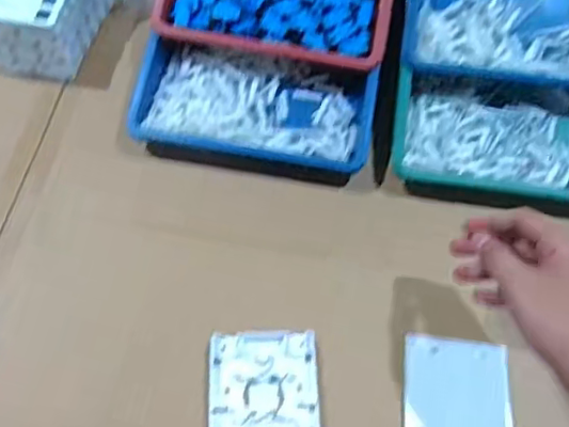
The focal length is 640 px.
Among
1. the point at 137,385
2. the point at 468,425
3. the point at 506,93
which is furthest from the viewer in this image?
the point at 506,93

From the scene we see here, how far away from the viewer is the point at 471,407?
533mm

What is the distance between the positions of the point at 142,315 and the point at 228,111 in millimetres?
216

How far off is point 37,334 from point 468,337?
37.4cm

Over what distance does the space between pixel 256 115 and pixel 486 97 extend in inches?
9.33

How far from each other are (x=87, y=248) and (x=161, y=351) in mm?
117

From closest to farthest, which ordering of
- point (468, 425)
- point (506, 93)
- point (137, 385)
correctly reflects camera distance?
point (468, 425) < point (137, 385) < point (506, 93)

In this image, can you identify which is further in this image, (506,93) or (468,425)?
(506,93)

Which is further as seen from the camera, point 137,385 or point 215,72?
point 215,72

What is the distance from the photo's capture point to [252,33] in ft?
2.11

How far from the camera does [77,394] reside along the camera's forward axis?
0.56m

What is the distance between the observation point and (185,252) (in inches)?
24.25

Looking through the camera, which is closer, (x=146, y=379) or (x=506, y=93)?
(x=146, y=379)

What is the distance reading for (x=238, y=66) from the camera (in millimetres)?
666

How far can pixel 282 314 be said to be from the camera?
2.046 ft

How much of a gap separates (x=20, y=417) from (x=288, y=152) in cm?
33.1

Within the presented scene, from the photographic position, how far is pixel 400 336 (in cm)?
56.1

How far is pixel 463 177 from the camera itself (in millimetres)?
621

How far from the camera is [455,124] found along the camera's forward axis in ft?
2.09

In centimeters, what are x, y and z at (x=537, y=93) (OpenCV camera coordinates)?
(25.6, -12.2, 63.4)

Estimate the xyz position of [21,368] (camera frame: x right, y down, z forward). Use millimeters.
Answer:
(-221, 130, 552)

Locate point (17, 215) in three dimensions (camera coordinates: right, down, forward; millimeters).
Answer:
(-255, 1, 613)

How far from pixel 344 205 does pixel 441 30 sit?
0.671 feet
